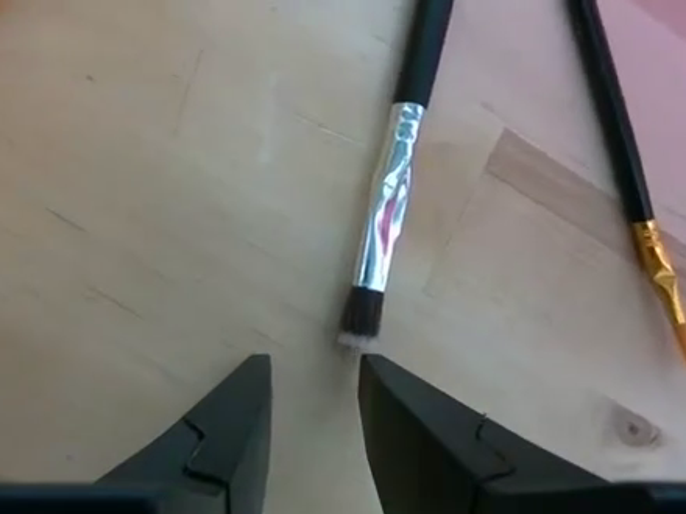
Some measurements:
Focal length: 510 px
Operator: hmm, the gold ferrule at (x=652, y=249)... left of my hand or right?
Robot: Right.
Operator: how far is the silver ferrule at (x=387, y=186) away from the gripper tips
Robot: Approximately 4.3 centimeters.
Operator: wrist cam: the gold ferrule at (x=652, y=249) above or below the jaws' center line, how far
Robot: Up: 2.2 centimeters.
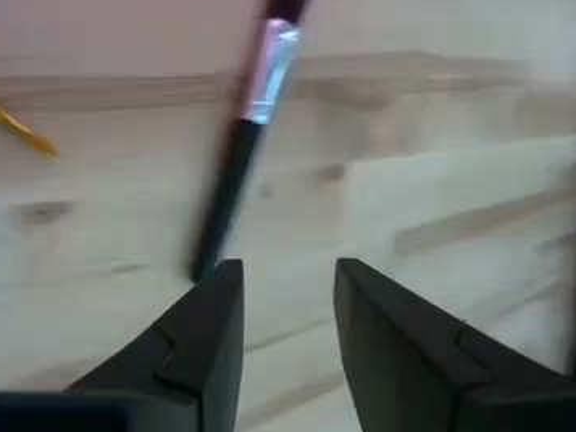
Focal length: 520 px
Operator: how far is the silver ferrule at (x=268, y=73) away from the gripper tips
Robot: Approximately 13.6 centimeters.
